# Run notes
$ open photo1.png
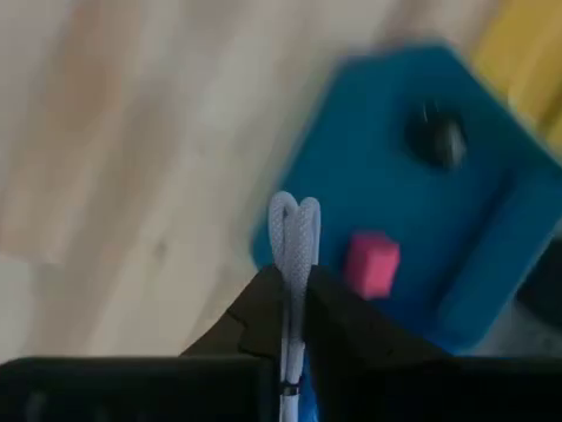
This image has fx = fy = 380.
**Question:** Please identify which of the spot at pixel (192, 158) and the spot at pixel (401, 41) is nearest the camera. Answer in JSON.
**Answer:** {"value": "spot at pixel (192, 158)"}

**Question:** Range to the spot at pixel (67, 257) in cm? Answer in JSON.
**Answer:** {"value_cm": 22.3}

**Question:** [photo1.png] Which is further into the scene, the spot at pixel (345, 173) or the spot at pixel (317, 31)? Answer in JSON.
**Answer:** {"value": "spot at pixel (345, 173)"}

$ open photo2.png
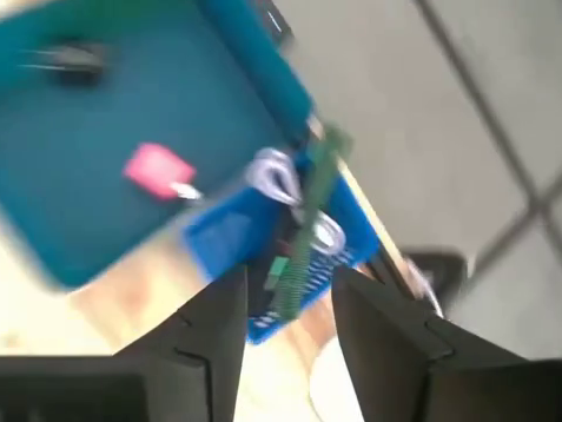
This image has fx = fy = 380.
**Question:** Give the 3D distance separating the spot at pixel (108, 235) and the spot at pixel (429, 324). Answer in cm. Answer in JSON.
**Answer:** {"value_cm": 29.7}

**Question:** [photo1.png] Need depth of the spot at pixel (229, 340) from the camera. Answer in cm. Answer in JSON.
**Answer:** {"value_cm": 6.4}

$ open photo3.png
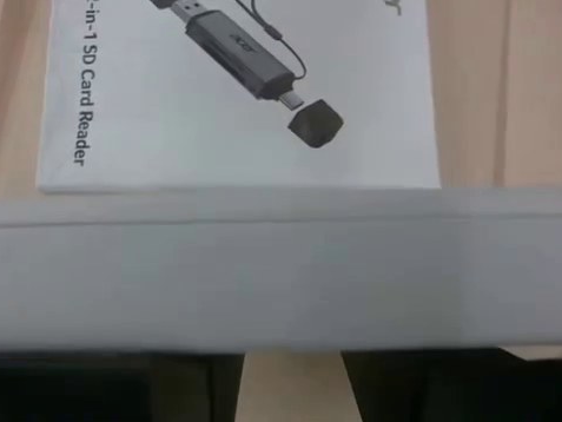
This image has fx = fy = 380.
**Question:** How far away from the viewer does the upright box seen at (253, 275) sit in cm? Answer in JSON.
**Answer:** {"value_cm": 4.9}

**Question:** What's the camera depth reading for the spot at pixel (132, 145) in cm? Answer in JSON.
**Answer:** {"value_cm": 11.9}

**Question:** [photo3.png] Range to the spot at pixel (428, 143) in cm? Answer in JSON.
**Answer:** {"value_cm": 12.7}

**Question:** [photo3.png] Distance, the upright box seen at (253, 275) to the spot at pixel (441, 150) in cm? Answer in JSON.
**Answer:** {"value_cm": 10.3}

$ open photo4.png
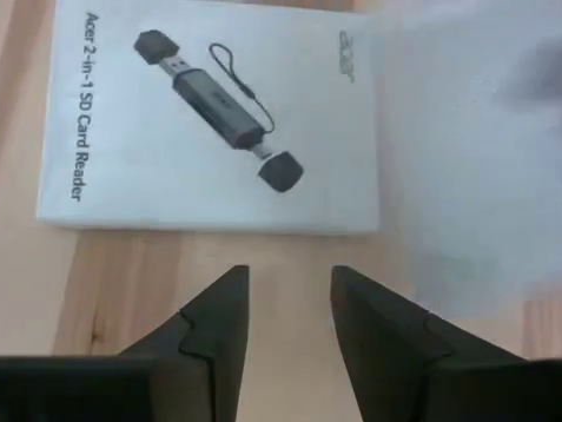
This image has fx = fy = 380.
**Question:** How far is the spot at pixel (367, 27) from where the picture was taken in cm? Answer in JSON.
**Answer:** {"value_cm": 15.0}

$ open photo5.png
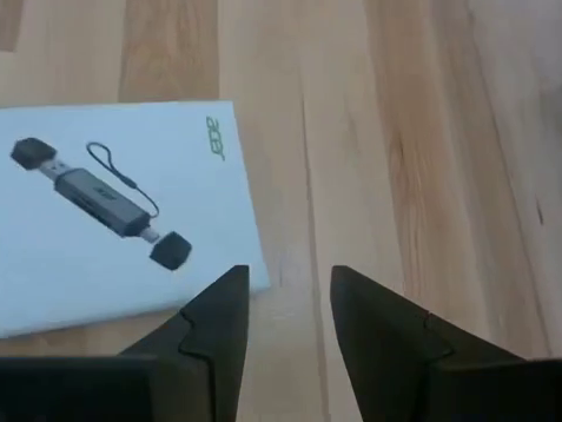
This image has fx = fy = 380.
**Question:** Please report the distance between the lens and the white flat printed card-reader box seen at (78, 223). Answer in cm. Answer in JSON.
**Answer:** {"value_cm": 13.6}

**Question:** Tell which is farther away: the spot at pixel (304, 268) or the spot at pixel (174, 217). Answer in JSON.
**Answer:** {"value": "spot at pixel (304, 268)"}

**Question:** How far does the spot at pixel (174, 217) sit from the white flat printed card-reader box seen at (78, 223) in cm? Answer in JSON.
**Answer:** {"value_cm": 3.5}

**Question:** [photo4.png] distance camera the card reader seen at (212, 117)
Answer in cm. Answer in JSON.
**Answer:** {"value_cm": 13.5}

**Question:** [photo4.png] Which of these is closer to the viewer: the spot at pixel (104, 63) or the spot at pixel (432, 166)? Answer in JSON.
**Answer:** {"value": "spot at pixel (104, 63)"}

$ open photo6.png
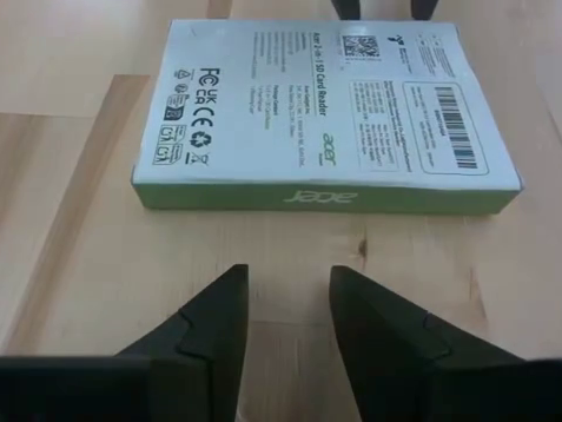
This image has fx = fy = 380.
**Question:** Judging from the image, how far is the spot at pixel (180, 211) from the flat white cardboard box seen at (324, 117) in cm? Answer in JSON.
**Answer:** {"value_cm": 5.4}

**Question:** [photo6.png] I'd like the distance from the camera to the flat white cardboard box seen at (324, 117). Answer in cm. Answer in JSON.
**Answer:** {"value_cm": 12.0}

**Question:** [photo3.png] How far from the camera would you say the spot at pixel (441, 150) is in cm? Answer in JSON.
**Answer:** {"value_cm": 13.0}

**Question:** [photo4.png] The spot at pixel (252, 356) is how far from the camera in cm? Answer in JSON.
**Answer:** {"value_cm": 13.9}

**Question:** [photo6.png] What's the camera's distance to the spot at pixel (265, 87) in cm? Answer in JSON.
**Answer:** {"value_cm": 12.6}

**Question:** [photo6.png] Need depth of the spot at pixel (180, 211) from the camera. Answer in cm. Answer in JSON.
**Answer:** {"value_cm": 12.1}

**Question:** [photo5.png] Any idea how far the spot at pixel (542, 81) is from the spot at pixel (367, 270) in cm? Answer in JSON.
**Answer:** {"value_cm": 18.8}

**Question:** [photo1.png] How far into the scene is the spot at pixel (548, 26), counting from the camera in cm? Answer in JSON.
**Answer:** {"value_cm": 34.1}

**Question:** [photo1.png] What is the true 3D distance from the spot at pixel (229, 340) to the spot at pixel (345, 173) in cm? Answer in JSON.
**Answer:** {"value_cm": 25.4}

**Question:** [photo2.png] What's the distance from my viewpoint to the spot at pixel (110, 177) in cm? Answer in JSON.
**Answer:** {"value_cm": 32.0}

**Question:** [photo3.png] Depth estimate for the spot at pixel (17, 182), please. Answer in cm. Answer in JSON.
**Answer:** {"value_cm": 11.9}

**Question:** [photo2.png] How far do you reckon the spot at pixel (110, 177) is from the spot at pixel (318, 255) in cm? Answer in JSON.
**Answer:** {"value_cm": 19.4}

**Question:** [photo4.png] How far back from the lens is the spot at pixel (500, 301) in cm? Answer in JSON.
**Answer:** {"value_cm": 15.9}

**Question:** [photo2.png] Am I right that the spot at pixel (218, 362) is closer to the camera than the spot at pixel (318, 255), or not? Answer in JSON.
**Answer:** {"value": true}

